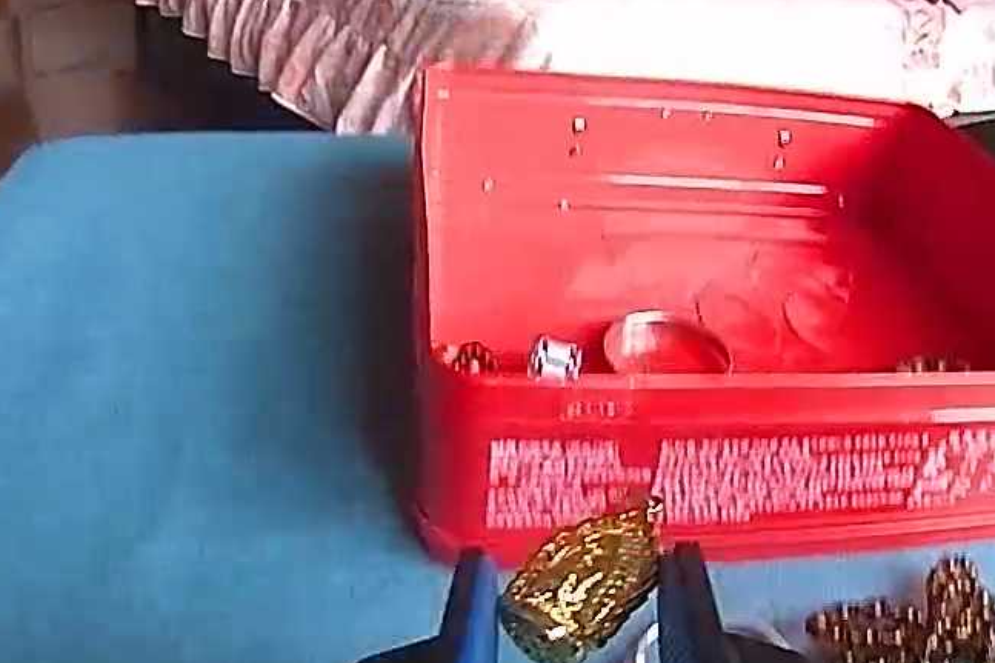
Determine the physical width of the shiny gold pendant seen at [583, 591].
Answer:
1.6 centimeters
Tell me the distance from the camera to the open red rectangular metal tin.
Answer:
24.9 centimeters
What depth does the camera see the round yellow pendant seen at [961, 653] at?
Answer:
23.8 centimeters
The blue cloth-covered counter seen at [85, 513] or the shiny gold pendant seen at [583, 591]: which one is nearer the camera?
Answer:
The shiny gold pendant
